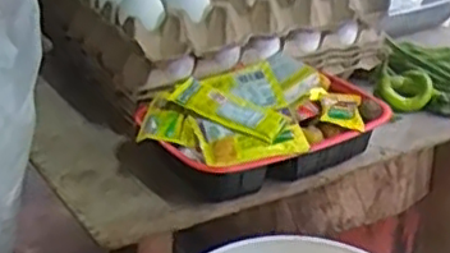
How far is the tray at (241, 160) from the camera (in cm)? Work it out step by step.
Opposite edges: (177, 170), (383, 102)
Actual size: about 19.4 cm
Size in the image = sqrt((383 - 177)^2 + (170 - 102)^2) = 217 px
Focal length: about 760 px
Distance = focal length * actual size / size in the image = 760 * 19.4 / 217 = 67.9 cm
